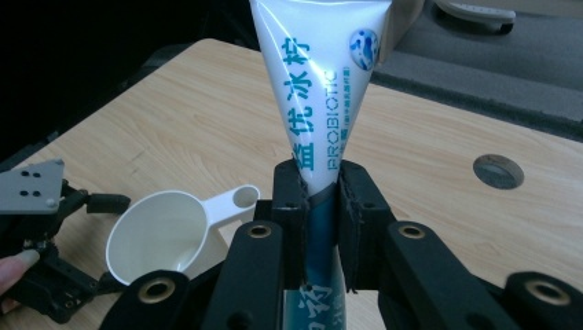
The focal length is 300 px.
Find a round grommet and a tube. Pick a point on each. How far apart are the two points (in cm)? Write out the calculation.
Round grommet: at (497, 171), depth ~ 32.6 cm
Tube: at (319, 88), depth ~ 8.0 cm
Difference across the image ~ 22.0 cm
Depth difference = 32.6 - 8.0 = 24.6 cm
Distance = sqrt(difference across the image**2 + depth difference**2) = sqrt(22.0**2 + 24.6**2) = 33.0 cm
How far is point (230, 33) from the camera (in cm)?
150.4
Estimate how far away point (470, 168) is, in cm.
33.3
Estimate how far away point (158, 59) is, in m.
1.56
